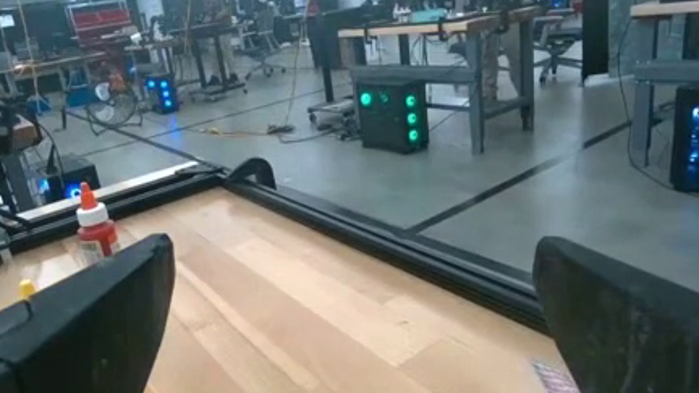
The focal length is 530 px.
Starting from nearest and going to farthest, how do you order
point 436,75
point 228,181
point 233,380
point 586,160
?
point 233,380, point 228,181, point 586,160, point 436,75

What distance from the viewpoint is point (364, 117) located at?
3558mm

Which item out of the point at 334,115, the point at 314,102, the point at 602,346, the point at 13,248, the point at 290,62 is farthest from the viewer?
the point at 290,62

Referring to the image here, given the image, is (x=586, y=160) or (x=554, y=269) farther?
(x=586, y=160)

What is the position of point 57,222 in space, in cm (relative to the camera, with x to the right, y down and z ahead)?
(-40.5, 3.6, 69.1)

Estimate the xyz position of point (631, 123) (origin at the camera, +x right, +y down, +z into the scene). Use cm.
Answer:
(162.4, -42.3, 318.4)

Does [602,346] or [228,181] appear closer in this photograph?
[602,346]

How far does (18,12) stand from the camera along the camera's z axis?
3.92 m

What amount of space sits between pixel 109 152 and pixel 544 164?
2.99 m

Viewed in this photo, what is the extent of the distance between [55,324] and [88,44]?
495.1 cm

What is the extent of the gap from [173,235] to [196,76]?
460.3cm

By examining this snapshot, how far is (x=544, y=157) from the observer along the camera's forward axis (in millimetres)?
3085

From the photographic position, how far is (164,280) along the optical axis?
3.89 inches

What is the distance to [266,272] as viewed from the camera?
0.52 m

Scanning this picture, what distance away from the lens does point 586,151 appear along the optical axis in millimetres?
3122

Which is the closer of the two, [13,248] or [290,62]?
[13,248]

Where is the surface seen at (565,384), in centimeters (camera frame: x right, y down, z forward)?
(11.8, 10.3, 30.2)

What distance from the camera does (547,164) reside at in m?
3.00

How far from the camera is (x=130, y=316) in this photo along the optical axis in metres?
0.09

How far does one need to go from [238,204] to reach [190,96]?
4.48 metres

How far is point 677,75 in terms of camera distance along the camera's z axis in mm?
2597

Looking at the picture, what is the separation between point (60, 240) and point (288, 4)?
4678 millimetres

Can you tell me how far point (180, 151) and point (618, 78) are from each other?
11.098ft
